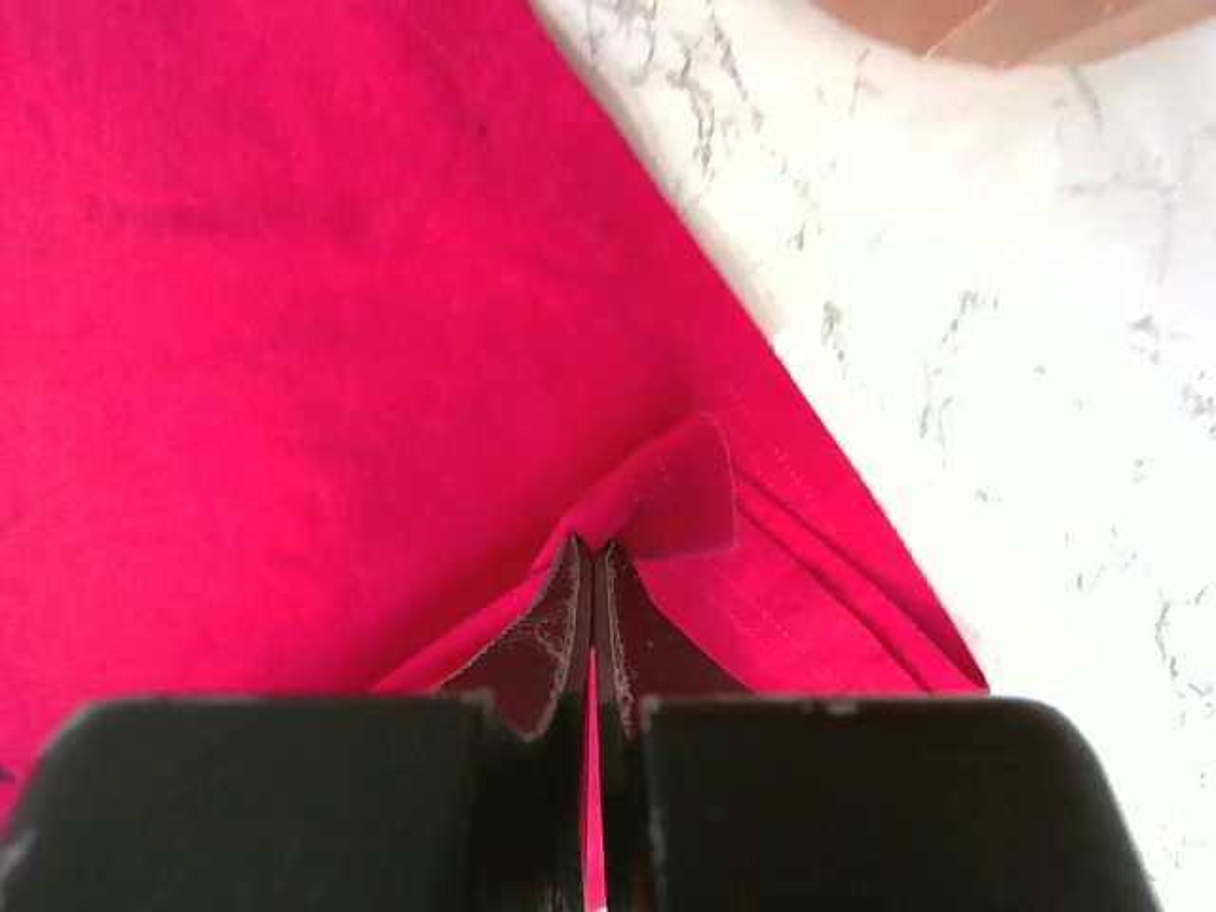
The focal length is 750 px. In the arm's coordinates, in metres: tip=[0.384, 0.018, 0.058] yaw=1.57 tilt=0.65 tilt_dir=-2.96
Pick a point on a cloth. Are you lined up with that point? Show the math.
Cloth: pixel (365, 323)
Spot straight below the gripper: (612, 517)
Offset right in the picture ≈ -0.066 m
Offset up in the picture ≈ 0.044 m
Picture right, in the arm's axes = (cos(yaw), sin(yaw)) = (cos(1.57), sin(1.57)) = (0.001, 1.000)
Picture up, in the arm's axes = (-sin(yaw), cos(yaw)) = (-1.000, 0.001)
Move = offset right × picture right + offset up × picture up = -0.066 × (0.001, 1.000) + 0.044 × (-1.000, 0.001) = (-0.044, -0.066) m
Target = tip + move = (0.384, 0.018) + (-0.044, -0.066) = (0.340, -0.048) m
Distance to move = √((-0.044)² + (-0.066)²) = 0.079 m
Lined up (within 0.02 m)? 0.079 ≥ 0.02, so no
